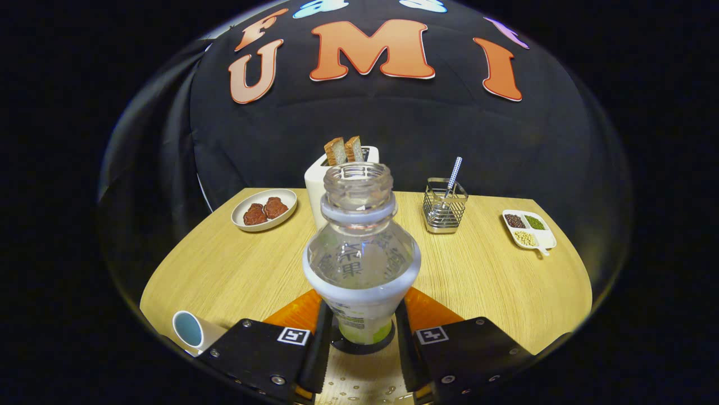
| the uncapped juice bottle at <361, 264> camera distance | 7.9 cm |
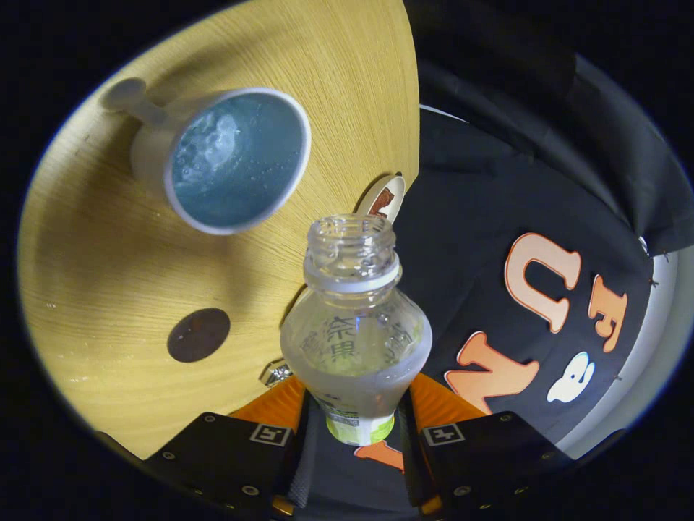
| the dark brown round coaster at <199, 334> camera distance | 28.0 cm |
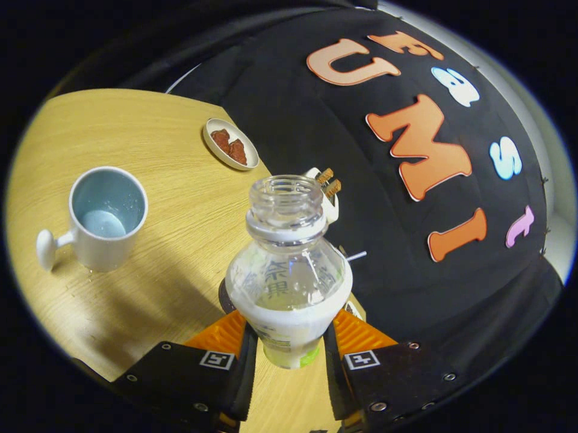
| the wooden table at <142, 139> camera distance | 30.2 cm |
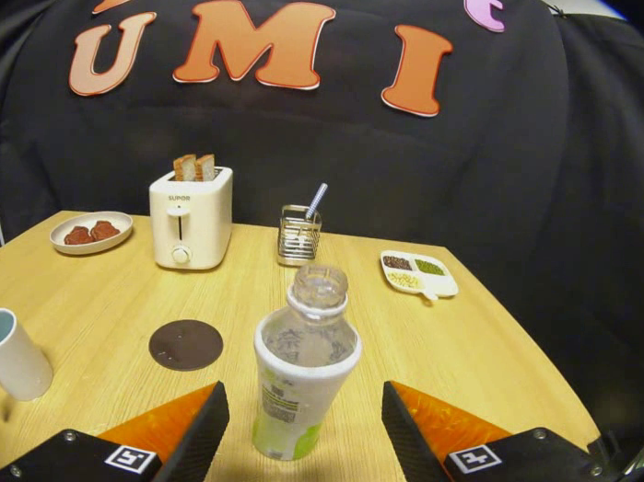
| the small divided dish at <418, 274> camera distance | 58.2 cm |
